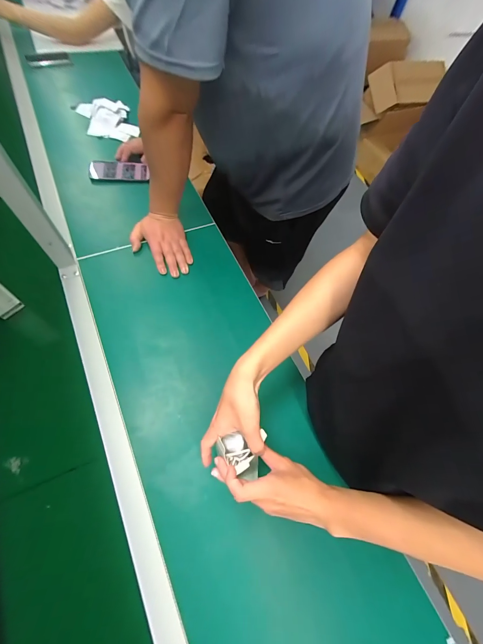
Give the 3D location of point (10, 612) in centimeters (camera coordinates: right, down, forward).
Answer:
(-35.5, 44.5, 43.0)

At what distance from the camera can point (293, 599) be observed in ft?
1.46

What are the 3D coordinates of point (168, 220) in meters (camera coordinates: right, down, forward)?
(-0.179, -0.249, 0.688)

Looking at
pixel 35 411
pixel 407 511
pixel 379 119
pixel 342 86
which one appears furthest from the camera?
pixel 379 119

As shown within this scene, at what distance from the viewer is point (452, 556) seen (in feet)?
0.89

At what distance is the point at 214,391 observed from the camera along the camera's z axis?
55.6cm

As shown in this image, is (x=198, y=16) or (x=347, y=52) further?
(x=347, y=52)

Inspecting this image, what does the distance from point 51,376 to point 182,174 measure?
55.9 centimetres

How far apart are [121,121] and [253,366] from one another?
0.98m

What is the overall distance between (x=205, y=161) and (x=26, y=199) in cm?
96.8

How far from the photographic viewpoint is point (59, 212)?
2.500 ft

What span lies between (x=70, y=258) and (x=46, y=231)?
0.08 meters

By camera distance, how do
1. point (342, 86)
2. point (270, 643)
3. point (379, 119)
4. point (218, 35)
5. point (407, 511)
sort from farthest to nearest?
point (379, 119) > point (342, 86) > point (270, 643) > point (218, 35) > point (407, 511)

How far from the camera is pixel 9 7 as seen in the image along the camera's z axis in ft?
3.25

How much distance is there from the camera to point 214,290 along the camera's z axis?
0.67 m

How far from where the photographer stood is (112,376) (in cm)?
54.0

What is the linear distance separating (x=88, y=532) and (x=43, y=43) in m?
1.64

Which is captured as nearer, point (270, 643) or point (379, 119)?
point (270, 643)

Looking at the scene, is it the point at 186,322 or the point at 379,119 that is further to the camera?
the point at 379,119

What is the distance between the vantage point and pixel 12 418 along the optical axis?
61.2 cm

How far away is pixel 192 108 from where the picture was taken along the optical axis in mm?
484

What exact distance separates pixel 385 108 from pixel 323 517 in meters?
2.26

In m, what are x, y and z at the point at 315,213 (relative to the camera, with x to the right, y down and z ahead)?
(0.203, -0.296, 0.768)
